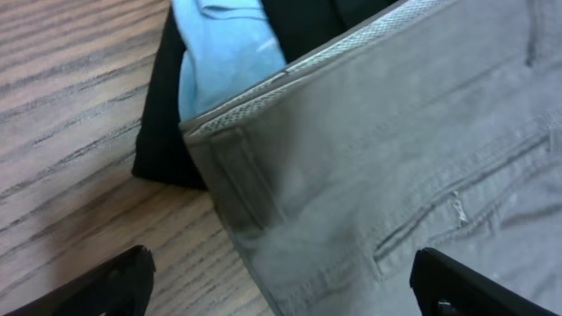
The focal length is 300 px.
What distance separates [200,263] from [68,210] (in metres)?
0.058

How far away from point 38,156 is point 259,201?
3.38 inches

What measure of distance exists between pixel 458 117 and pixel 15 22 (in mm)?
199

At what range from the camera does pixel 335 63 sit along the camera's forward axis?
11.7 centimetres

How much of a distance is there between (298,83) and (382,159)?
60mm

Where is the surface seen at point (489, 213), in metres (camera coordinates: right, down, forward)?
(0.126, 0.034, 0.176)

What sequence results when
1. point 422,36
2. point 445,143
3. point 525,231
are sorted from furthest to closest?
point 525,231 > point 445,143 > point 422,36

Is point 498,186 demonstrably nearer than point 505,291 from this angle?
No

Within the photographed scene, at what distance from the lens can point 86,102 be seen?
0.118 m

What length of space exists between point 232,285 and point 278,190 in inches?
2.29

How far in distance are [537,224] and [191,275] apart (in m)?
0.213

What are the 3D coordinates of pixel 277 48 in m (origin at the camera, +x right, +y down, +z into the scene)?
(-0.002, -0.050, 0.135)

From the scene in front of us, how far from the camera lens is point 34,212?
0.364ft

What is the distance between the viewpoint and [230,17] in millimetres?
123

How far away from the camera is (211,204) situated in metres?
0.138

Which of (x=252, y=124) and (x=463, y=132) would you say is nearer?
(x=252, y=124)

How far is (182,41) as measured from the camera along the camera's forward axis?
0.124m

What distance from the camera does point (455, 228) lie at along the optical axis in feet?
0.562

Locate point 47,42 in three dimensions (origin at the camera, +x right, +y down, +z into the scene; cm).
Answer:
(-9.0, -4.5, 11.3)

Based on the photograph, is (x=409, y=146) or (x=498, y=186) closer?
(x=409, y=146)

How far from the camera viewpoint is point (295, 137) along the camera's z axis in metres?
0.116

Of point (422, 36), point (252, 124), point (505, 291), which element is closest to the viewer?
point (505, 291)

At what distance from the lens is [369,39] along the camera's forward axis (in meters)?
0.122
